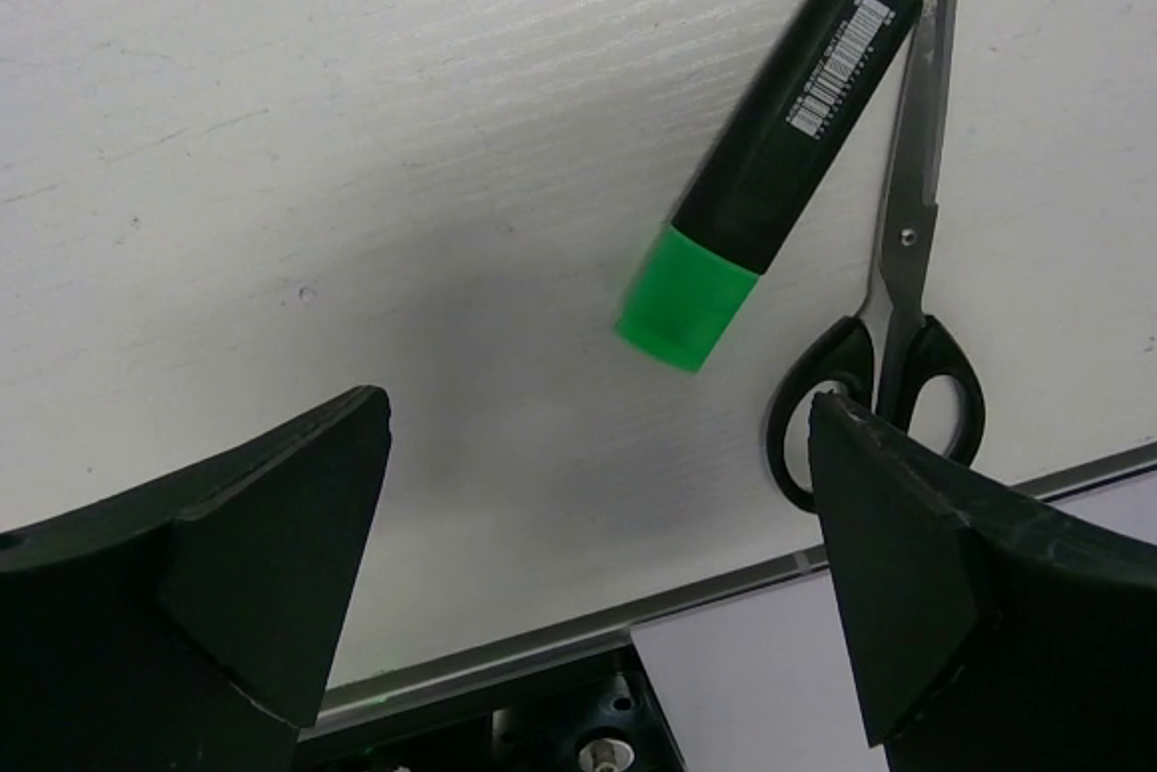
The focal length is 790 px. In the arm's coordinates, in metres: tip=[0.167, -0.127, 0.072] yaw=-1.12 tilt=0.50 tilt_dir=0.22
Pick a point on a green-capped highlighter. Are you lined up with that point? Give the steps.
Green-capped highlighter: pixel (794, 116)
Where the gripper would land: (576, 289)
Error right in the image ≈ 0.050 m
Error up in the image ≈ 0.046 m
Image right, in the arm's axes = (cos(yaw), sin(yaw)) = (cos(-1.12), sin(-1.12)) = (0.436, -0.900)
Image up, in the arm's axes = (-sin(yaw), cos(yaw)) = (0.900, 0.436)
Move = error right × image right + error up × image up = 0.050 × (0.436, -0.900) + 0.046 × (0.900, 0.436) = (0.063, -0.025) m
New position = tip + move = (0.167, -0.127) + (0.063, -0.025) = (0.230, -0.152) m
Length of the move = √(0.063² + (-0.025)²) = 0.068 m
Lined up (within 0.02 m)? 0.068 ≥ 0.02, so no
